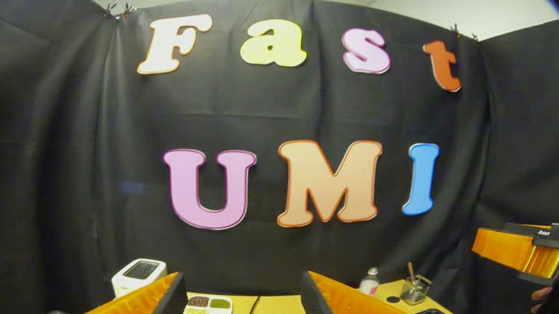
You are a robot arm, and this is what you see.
- How far is the small bottle seen at (368, 281) from me, looking through this camera? Use a full sentence.
- The camera's distance to the small bottle seen at (368, 281) comes out to 62.2 cm.
- How far is the surface at (310, 232) from me, looking through this camera? Use a full sentence.
- The camera's distance to the surface at (310, 232) comes out to 75.8 cm.
- How far is the surface at (79, 279) from me, looking through this camera? Use a full sentence.
- The camera's distance to the surface at (79, 279) comes out to 58.4 cm.
- How far is the surface at (422, 42) from me, looking through this camera? Use a full sentence.
- The camera's distance to the surface at (422, 42) comes out to 79.9 cm.
- How far is the surface at (271, 138) from me, looking through this camera? Use a full sentence.
- The camera's distance to the surface at (271, 138) comes out to 75.5 cm.
- How far is the surface at (74, 278) from me, looking through this camera? Use a full sentence.
- The camera's distance to the surface at (74, 278) comes out to 56.1 cm.
